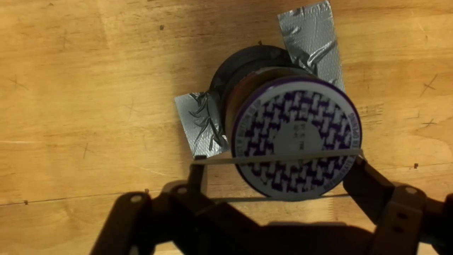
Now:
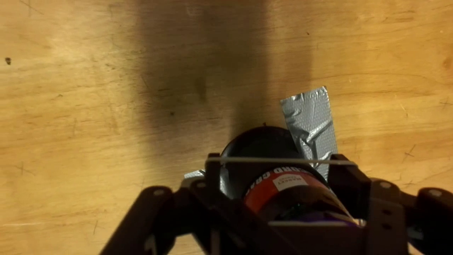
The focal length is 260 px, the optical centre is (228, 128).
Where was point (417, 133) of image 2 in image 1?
[439, 61]
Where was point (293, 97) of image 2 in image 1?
[291, 11]
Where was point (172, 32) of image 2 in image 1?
out of view
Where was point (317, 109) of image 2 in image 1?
[320, 26]
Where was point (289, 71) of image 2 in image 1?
out of view
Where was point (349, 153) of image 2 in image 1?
[356, 81]
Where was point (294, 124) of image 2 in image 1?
[293, 43]
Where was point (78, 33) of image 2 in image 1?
out of view
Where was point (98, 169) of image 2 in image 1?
[88, 86]
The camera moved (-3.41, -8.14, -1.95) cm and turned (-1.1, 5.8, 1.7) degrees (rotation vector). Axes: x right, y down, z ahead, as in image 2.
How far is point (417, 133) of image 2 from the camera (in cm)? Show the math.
In image 1: (439, 61)
Lens distortion: small
Without the rotation = (439, 61) rotated by (1.1, -5.8, -1.7) degrees = (398, 55)
Shift in y = 55 - 133 = -78 px
Pixels from centre = 55 - 128 = -73 px
Depth = (focal length × move down - pixels from centre × move ahead) / shift = (260 × (-8.14) - (-73) × (-1.95)) / (-78) = (-2116.4 - 142.35) / (-78) = -2258.75 / (-78) = 29.0 cm
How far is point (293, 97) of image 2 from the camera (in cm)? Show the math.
In image 1: (291, 11)
Lens distortion: small
Without the rotation = (291, 11) rotated by (1.1, -5.8, -1.7) degrees = (261, 6)
Shift in y = 6 - 97 = -91 px
Pixels from centre = 6 - 128 = -122 px
Depth = (focal length × move down - pixels from centre × move ahead) / shift = (260 × (-8.14) - (-122) × (-1.95)) / (-91) = (-2116.4 - 237.9) / (-91) = -2354.3 / (-91) = 25.9 cm
